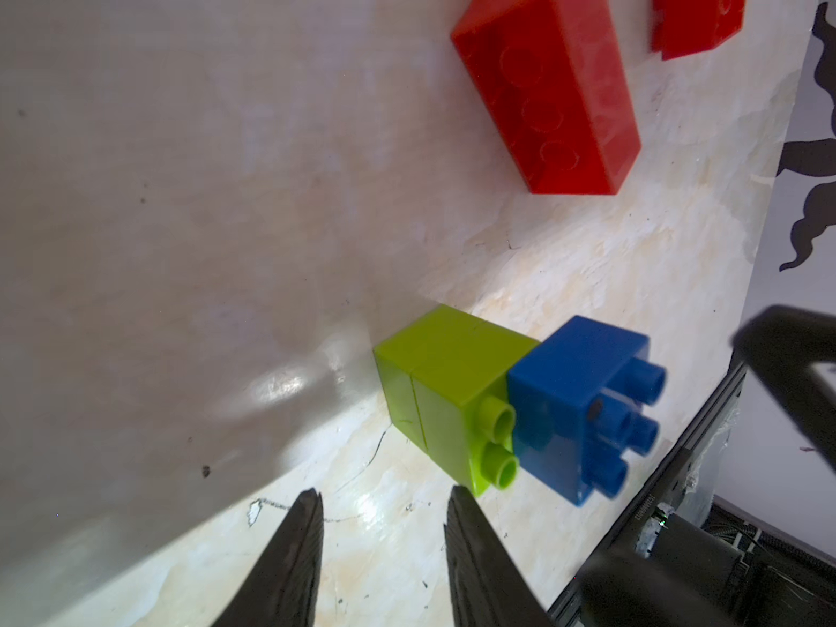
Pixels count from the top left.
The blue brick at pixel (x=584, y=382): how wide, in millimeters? About 38 mm.
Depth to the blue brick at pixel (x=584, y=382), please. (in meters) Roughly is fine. About 0.08 m.
